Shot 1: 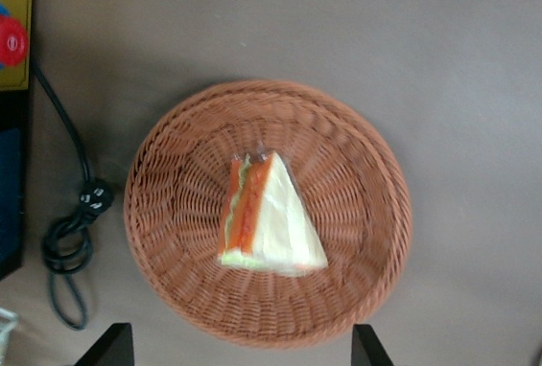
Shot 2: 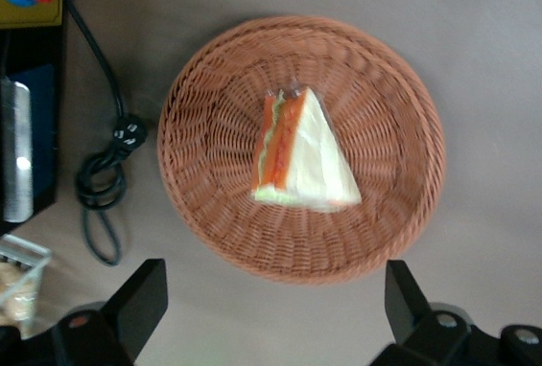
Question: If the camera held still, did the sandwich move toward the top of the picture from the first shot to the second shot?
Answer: Yes

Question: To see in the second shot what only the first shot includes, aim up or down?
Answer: Up

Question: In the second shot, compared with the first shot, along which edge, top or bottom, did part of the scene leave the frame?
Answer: Top

